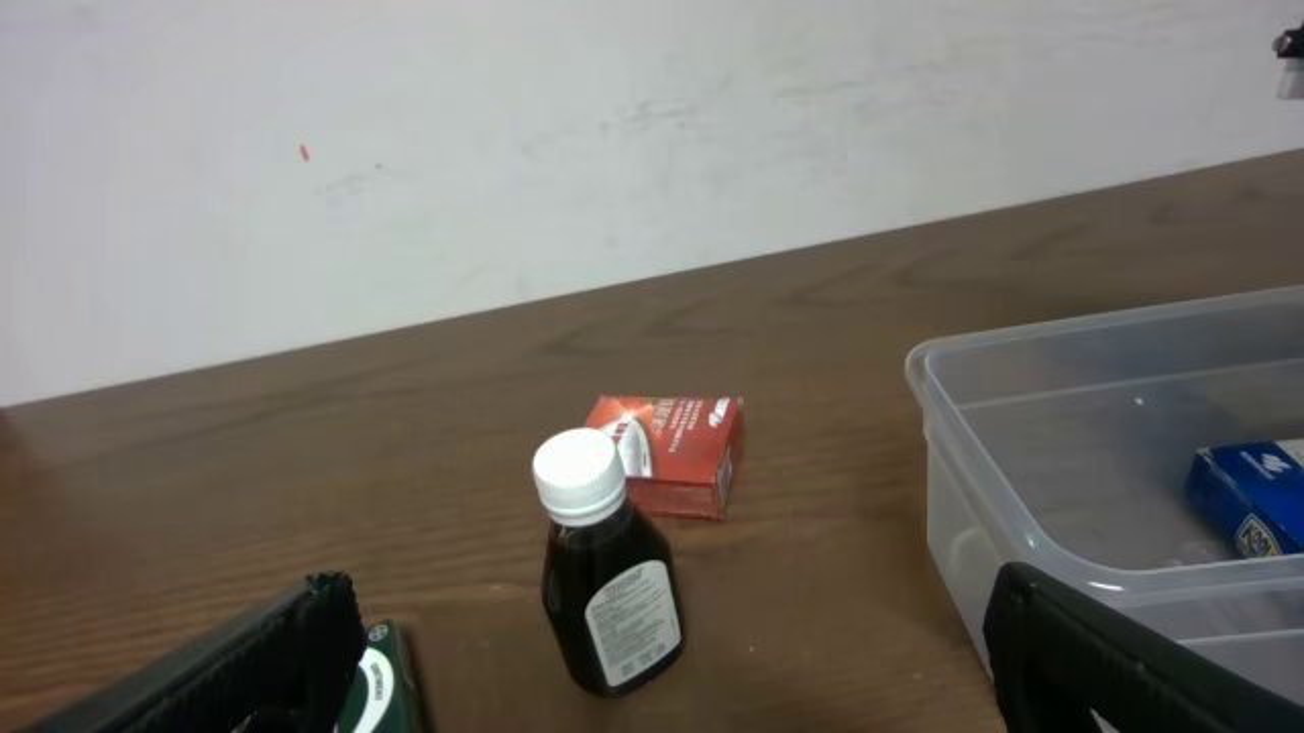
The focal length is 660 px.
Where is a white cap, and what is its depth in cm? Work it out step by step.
Position in the image: (577, 461)
Opposite edges: (564, 432), (594, 523)
Size in pixels = sqrt((594 - 564)^2 + (523 - 432)^2) = 96 px
Actual size: about 3.3 cm
Depth = focal length * actual size / size in pixels = 660 * 3.3 / 96 = 22.7 cm
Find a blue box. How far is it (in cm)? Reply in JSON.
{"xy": [1247, 477], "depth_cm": 26.4}
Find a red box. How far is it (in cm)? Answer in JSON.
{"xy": [677, 434], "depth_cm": 35.0}
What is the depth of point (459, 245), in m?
0.573
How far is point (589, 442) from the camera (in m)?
0.227
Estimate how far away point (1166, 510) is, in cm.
29.4
